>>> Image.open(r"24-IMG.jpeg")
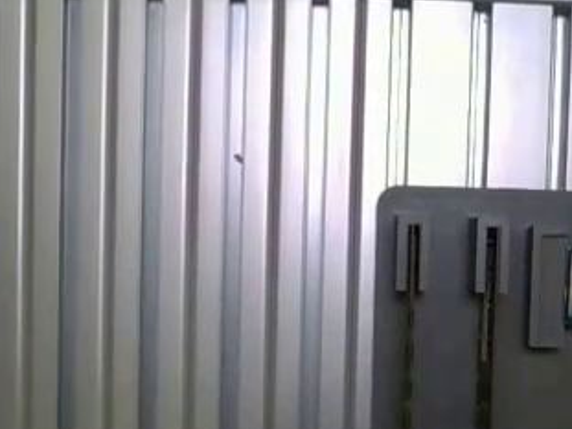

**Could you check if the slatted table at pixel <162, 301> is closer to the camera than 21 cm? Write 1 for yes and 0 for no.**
0

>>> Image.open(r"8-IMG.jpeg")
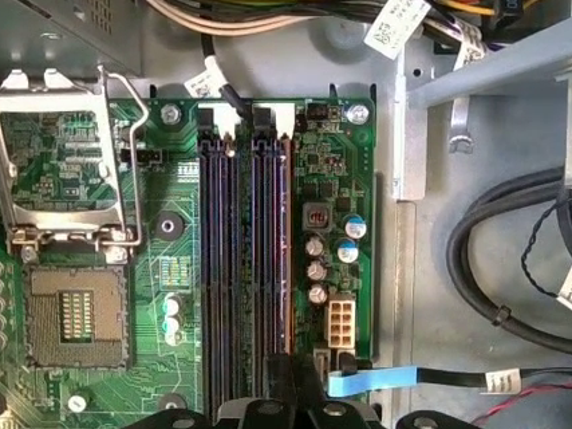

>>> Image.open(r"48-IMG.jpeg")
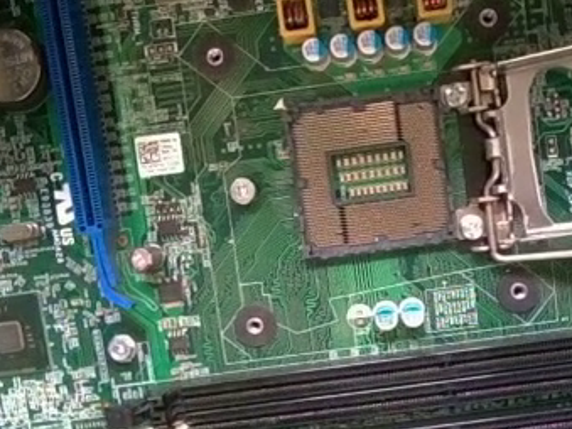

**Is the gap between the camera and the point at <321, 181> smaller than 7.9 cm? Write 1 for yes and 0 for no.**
0

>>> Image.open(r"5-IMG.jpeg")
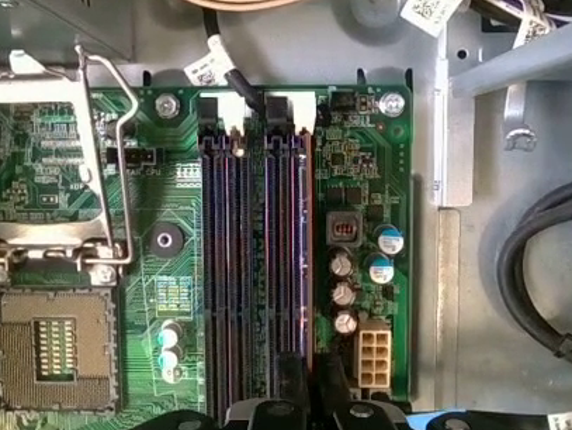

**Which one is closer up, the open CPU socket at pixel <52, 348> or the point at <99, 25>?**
The point at <99, 25> is nearer.

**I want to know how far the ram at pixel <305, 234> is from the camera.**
It's roughly 16.8 cm from the lens.

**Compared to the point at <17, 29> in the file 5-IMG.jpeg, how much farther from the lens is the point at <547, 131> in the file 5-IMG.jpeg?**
Depth difference is 6.4 cm.

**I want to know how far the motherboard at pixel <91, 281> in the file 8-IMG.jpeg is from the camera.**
Estimated at 20.6 cm.

